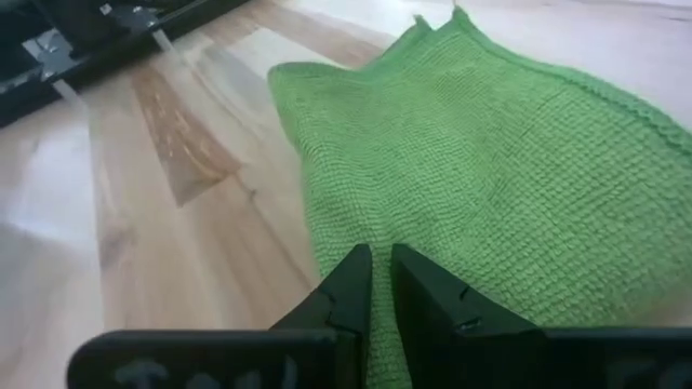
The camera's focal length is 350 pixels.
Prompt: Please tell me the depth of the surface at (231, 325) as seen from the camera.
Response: 12.6 cm or so.

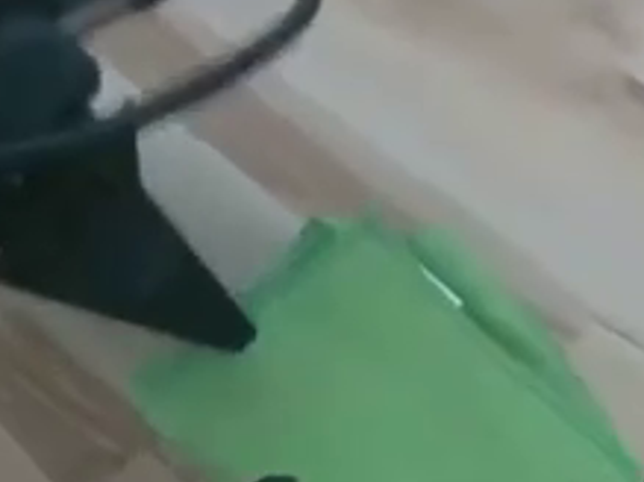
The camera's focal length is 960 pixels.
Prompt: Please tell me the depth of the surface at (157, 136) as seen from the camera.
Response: 40.6 cm or so.

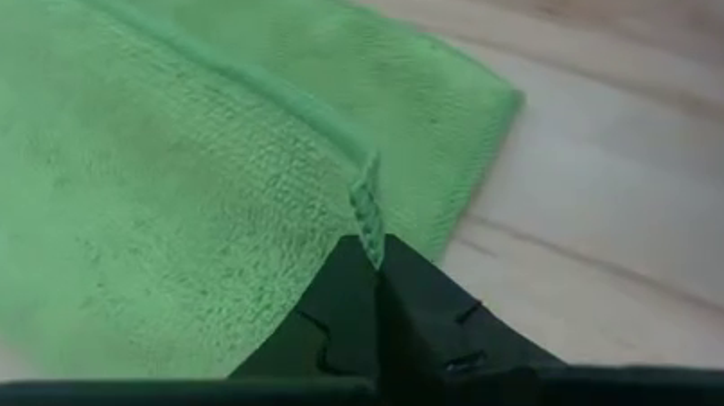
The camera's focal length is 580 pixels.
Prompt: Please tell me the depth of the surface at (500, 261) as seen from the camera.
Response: 19.1 cm or so.

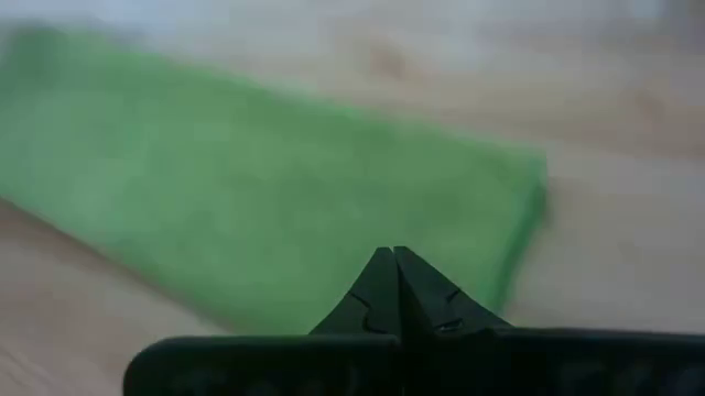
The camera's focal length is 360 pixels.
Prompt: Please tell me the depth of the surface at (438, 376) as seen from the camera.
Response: 6.3 cm or so.

